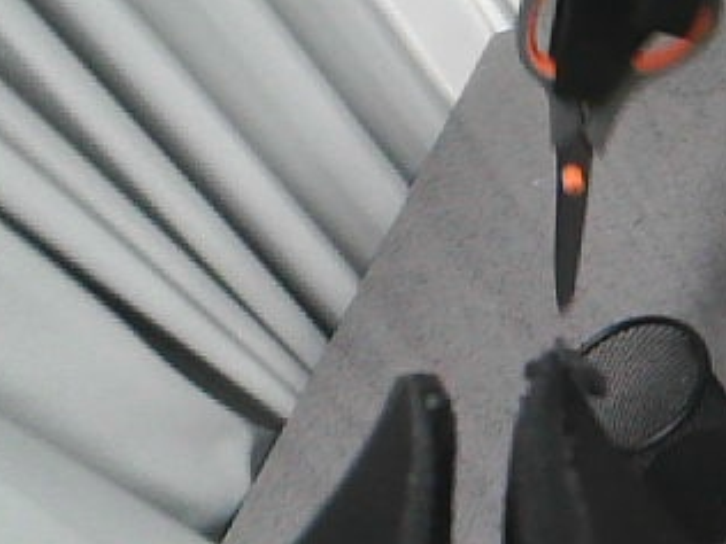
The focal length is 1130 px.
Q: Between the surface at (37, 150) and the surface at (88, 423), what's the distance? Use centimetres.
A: 18.7 centimetres
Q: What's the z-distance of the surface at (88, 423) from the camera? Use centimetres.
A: 80.8 centimetres
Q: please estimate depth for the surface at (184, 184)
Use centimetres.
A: 88.0 centimetres
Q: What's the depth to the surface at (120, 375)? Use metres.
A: 0.825 metres
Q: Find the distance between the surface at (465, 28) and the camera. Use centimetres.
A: 114.1 centimetres
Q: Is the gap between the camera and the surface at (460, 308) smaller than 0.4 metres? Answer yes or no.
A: no
